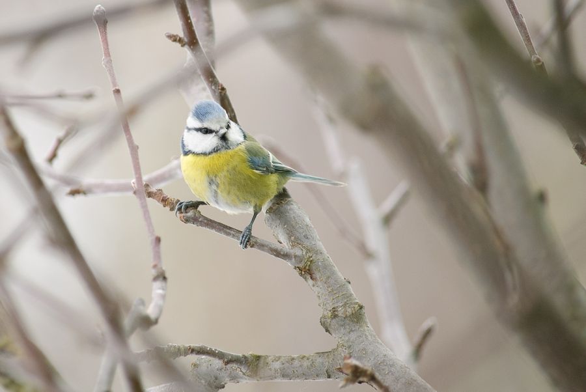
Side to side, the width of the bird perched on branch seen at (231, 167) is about 5.7 centimeters.
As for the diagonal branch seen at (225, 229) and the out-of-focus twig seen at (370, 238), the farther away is the out-of-focus twig.
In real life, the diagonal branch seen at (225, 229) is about 6.9 centimeters long.
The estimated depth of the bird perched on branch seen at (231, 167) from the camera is 47.6 centimeters.
